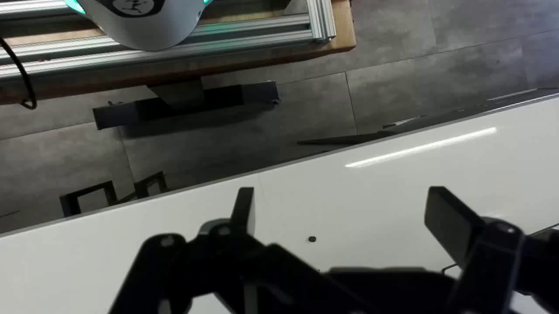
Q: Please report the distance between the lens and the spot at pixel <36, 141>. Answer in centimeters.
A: 117
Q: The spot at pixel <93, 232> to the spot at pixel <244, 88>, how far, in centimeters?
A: 87
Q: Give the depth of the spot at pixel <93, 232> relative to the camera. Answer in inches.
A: 15
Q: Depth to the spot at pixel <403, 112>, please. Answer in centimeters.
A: 144
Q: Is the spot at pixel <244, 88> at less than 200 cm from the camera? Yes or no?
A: yes
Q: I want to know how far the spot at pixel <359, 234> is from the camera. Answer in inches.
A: 18
